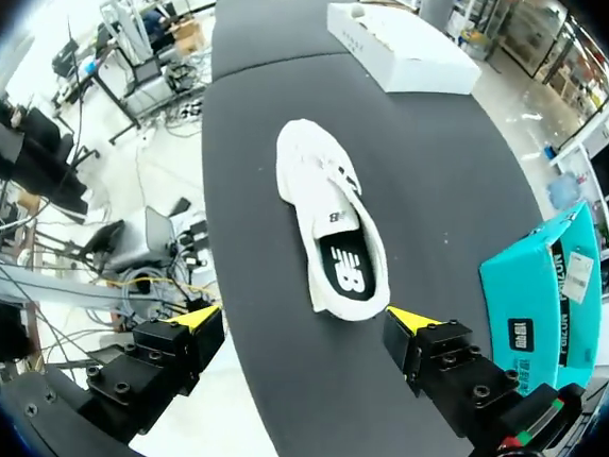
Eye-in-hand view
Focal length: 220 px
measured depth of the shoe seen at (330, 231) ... 22.9 cm.
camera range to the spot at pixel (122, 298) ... 67.7 cm.
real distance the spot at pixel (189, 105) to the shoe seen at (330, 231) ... 172.3 cm.
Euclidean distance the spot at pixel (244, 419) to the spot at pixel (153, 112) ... 222.7 cm.
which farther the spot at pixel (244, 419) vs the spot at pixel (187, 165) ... The spot at pixel (187, 165).
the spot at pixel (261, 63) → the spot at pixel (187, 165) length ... 103.3 cm.
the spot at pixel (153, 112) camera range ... 136.7 cm.
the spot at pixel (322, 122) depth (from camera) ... 37.7 cm.
